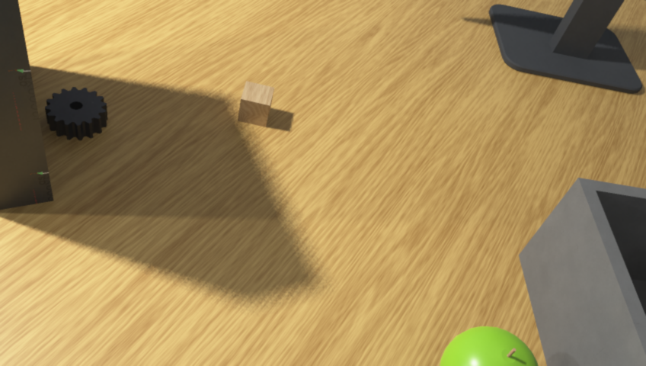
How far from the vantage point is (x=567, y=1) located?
1.049 m

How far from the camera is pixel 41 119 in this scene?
0.607 m

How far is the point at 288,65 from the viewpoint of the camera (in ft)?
2.476

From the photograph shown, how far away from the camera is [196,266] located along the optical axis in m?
0.530

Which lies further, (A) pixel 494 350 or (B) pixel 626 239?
(B) pixel 626 239

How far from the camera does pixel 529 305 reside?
58.0cm

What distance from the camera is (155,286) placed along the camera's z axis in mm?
509

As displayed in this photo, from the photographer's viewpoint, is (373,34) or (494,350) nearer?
(494,350)

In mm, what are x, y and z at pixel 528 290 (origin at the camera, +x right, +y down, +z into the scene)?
(202, 106, 591)

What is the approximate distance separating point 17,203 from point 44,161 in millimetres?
56

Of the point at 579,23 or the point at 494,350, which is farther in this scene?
the point at 579,23

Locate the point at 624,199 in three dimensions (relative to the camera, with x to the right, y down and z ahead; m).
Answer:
(0.270, 0.015, 0.536)

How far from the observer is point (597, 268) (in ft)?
1.599

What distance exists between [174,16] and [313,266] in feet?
1.335

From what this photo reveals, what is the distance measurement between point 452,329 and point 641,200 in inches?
8.07

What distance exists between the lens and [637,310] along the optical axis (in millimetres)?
445

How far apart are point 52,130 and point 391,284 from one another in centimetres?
36.7
